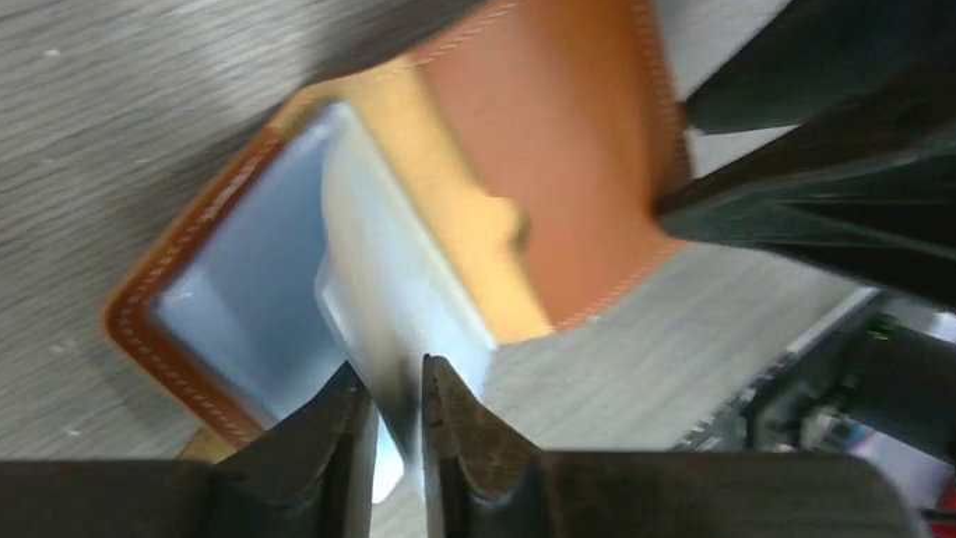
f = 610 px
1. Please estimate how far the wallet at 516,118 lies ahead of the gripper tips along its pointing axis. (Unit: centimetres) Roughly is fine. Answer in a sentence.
The wallet at 516,118 lies ahead of the gripper tips, along the gripper axis, by 4 centimetres.
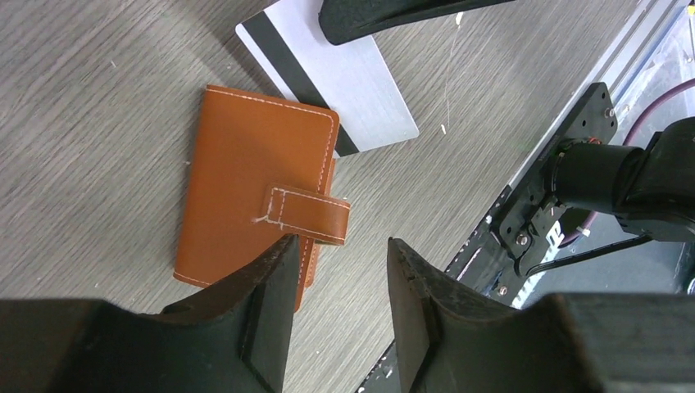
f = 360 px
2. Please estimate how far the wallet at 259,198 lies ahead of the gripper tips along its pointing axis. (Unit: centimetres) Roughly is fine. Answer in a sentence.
The wallet at 259,198 lies ahead of the gripper tips, along the gripper axis, by 3 centimetres.
